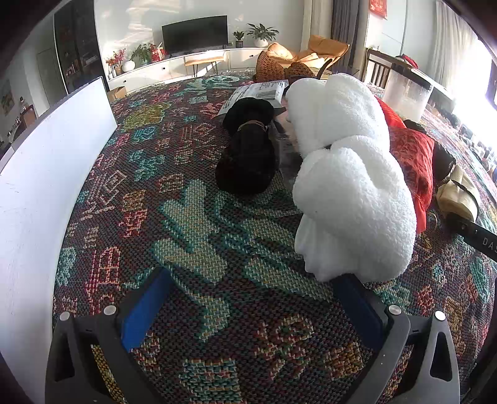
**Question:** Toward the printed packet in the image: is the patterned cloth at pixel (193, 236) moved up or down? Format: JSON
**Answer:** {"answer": "up"}

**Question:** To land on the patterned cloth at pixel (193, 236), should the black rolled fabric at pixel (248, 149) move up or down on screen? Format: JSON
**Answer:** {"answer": "down"}

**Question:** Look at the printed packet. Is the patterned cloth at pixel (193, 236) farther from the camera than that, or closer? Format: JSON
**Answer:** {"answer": "closer"}

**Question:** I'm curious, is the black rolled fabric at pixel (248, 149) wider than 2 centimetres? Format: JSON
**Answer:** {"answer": true}

